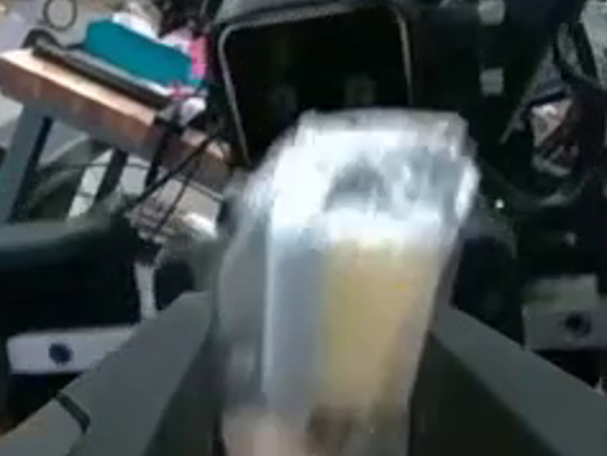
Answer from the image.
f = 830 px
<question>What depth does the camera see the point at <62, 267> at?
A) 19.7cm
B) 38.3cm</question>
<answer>A</answer>
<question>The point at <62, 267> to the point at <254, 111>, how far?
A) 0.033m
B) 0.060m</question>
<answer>B</answer>
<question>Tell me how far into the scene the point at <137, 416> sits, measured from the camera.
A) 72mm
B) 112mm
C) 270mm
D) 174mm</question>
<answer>A</answer>
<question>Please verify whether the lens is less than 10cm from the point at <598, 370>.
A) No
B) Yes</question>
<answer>A</answer>
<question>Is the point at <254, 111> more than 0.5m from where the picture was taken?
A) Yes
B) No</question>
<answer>B</answer>
